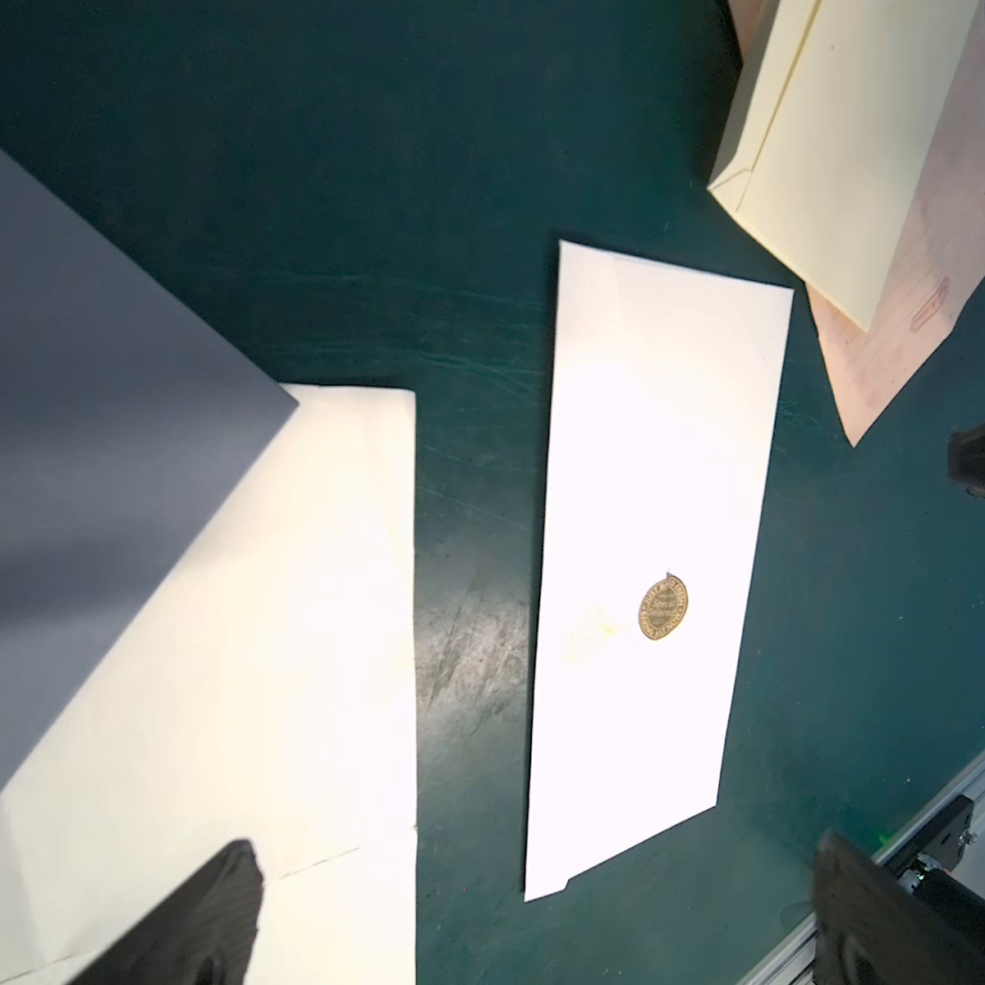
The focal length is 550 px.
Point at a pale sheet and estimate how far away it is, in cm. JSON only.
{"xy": [669, 336], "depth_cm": 18.4}
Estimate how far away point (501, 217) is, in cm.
14.6
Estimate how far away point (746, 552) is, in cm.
23.3
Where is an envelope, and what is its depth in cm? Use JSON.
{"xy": [849, 70], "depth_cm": 19.5}
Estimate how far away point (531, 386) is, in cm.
16.3
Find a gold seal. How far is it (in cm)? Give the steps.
Location: (663, 607)
Opposite edges: (641, 629), (685, 586)
Span in pixels = sqrt((685 - 641)^2 + (629 - 586)^2) = 62 px
Actual span: about 2.4 cm
Distance = focal length * actual span / span in pixels = 550 * 2.4 / 62 = 21.3 cm
